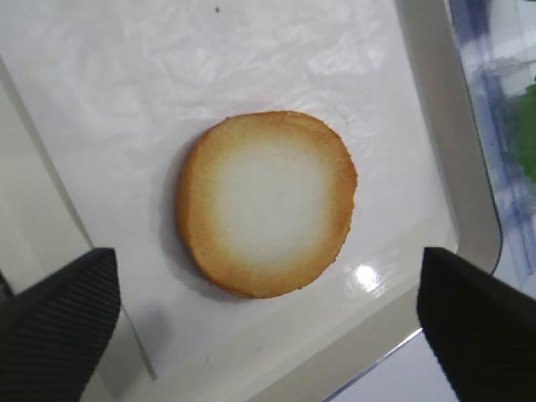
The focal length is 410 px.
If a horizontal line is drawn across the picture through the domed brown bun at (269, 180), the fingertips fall below it.
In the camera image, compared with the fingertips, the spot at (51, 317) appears lower.
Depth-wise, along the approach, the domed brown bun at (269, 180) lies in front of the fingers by 10 centimetres.
